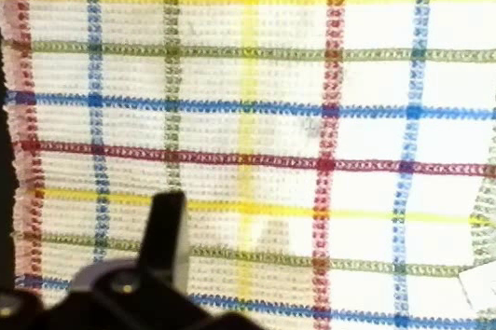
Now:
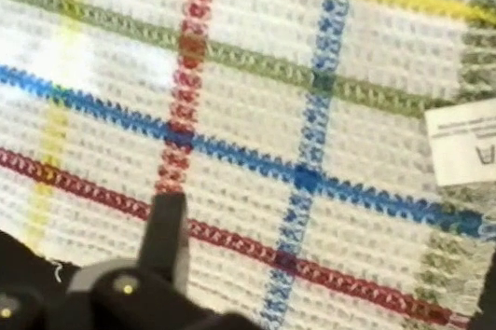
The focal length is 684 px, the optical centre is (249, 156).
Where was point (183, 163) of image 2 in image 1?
[327, 326]
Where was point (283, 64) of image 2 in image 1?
[376, 263]
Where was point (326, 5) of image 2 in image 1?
[393, 229]
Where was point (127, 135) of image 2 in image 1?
[290, 317]
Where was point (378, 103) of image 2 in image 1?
[433, 274]
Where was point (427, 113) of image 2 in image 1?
[460, 274]
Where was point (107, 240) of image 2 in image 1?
out of view
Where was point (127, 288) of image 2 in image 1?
on the gripper
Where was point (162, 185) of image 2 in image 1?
out of view
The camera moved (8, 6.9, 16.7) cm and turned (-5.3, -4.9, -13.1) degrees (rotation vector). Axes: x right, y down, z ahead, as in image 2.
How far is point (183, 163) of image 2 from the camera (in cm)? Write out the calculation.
In image 1: (327, 326)
Lens distortion: small
With the camera's turn undone = (327, 326) rotated by (5.3, 4.9, 13.1) degrees = (351, 282)
Disparity in x = 351 − 183 = 168 px
Pixels from centre = 351 − 249 = 102 px
Depth = (focal length × move right − pixels from centre × move ahead) ÷ disparity = (684 × 8 − 102 × 16.7) ÷ 168 = (5472 − 1703.4) ÷ 168 = 3768.6 ÷ 168 = 22.4 cm
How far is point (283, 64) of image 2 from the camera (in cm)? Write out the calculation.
In image 1: (376, 263)
Lens distortion: small
With the camera's turn undone = (376, 263) rotated by (5.3, 4.9, 13.1) degrees = (414, 234)
Disparity in y = 234 − 64 = 170 px
Pixels from centre = 234 − 156 = 78 px
Depth = (focal length × move down − pixels from centre × move ahead) ÷ disparity = (684 × 6.9 − 78 × 16.7) ÷ 170 = (4719.6 − 1302.6) ÷ 170 = 3417 ÷ 170 = 20.1 cm
